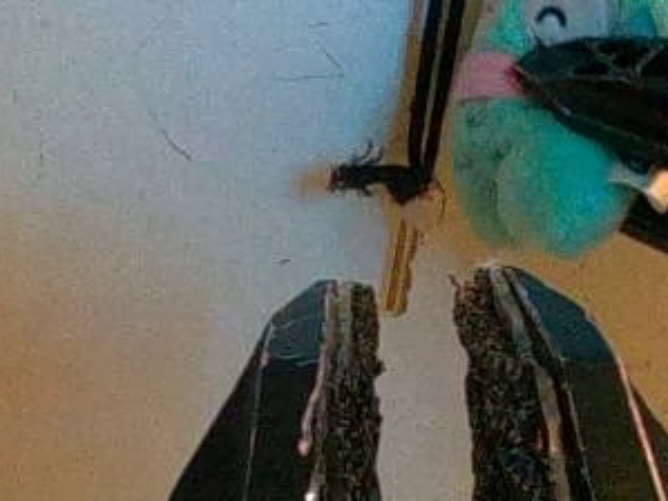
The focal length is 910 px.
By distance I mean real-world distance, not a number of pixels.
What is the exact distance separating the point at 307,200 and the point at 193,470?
0.185 meters

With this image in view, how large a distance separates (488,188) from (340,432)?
14.8 centimetres

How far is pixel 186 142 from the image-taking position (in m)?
0.251

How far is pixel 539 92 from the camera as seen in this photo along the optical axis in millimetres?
200

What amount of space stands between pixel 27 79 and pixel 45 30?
0.57 inches

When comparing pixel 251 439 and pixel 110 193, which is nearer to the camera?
pixel 251 439

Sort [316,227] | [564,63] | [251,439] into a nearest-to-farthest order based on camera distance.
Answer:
[251,439], [564,63], [316,227]

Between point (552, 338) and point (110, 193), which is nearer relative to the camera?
point (552, 338)

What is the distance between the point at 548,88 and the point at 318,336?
0.405ft

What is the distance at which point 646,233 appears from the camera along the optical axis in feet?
0.637

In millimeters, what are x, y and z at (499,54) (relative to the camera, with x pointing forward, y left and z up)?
(216, -40, 47)

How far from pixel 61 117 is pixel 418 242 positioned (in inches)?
4.25

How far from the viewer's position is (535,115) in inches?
8.07

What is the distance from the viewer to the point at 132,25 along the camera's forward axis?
234mm

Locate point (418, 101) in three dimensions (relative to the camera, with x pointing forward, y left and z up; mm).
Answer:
(249, -23, 41)

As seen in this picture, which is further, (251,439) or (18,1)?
(18,1)

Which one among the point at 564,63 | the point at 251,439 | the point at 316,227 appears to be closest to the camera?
the point at 251,439

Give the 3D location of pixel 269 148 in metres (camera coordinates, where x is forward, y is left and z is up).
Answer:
(0.255, 0.018, 0.029)

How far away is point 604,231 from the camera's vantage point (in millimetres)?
200

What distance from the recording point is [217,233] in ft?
0.867

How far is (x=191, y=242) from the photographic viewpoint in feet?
0.868

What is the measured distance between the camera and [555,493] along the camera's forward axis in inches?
2.90
